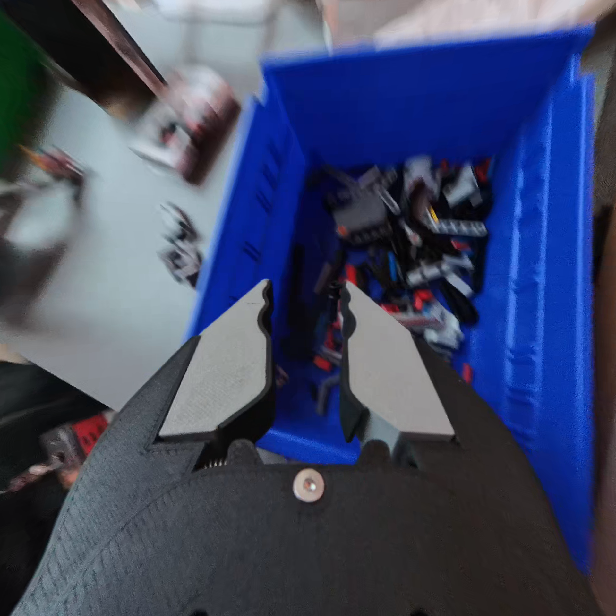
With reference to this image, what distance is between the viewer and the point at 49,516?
271 mm

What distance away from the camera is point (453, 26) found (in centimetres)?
27.6

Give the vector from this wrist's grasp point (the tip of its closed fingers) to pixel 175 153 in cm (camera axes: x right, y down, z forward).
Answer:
(-15.7, -17.0, 15.5)

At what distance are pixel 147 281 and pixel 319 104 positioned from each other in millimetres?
271

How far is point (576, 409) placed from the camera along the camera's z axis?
11.8 centimetres

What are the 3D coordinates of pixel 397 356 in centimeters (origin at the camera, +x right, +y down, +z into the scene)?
(3.0, 1.6, 8.6)

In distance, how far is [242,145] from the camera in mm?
193

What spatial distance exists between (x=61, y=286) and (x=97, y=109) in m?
0.292

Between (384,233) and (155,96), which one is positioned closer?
(384,233)

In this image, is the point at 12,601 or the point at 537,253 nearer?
the point at 537,253

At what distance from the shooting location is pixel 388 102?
21.0 centimetres

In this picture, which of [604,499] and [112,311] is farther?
[112,311]

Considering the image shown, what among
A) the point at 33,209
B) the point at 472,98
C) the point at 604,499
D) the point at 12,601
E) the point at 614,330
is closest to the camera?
the point at 604,499

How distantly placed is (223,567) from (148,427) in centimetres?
3.7

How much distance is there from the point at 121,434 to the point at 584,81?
26.8 cm

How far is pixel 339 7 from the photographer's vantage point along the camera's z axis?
307 millimetres

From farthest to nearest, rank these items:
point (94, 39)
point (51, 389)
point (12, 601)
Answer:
1. point (94, 39)
2. point (51, 389)
3. point (12, 601)

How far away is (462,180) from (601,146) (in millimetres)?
120

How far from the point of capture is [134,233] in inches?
13.40

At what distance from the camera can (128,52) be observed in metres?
0.309

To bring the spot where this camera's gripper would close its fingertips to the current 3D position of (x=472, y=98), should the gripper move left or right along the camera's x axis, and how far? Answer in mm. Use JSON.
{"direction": "right", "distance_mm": 124}

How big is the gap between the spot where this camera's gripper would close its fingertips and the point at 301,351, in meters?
0.114

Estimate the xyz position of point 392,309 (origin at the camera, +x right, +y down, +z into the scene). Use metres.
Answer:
(0.078, 0.001, 0.238)

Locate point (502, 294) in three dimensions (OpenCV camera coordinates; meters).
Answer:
(0.143, -0.010, 0.191)

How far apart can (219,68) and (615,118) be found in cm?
45.3

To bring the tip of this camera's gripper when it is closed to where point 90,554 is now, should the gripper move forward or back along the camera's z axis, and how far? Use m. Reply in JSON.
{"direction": "back", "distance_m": 0.109}

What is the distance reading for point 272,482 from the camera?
0.164 feet
